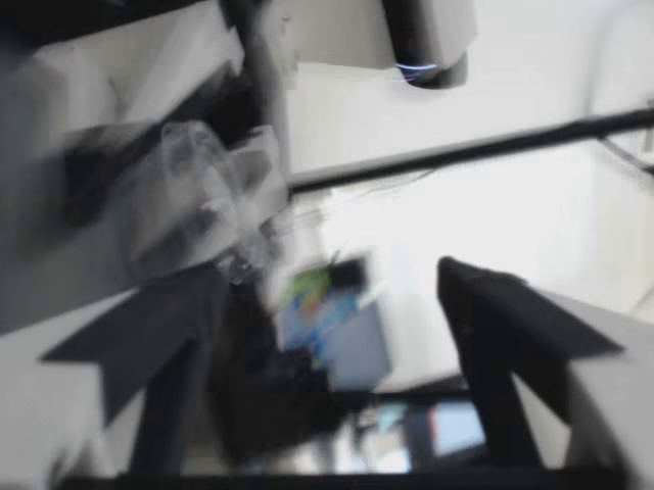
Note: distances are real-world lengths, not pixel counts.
[INFO] distance from the spot at (426, 117) to the spot at (606, 15): 35.4 cm
[INFO] the spot at (582, 62) → the spot at (326, 131) length: 46.7 cm
[INFO] measured depth of the spot at (548, 16): 107.3 cm
[INFO] the spot at (326, 131) depth value: 104.6 cm
[INFO] closer one (the spot at (468, 243), the spot at (426, 117)): the spot at (426, 117)
[INFO] depth offset the spot at (602, 277) relative to the spot at (582, 62): 22.7 cm
[INFO] depth at the spot at (606, 15): 109.9 cm
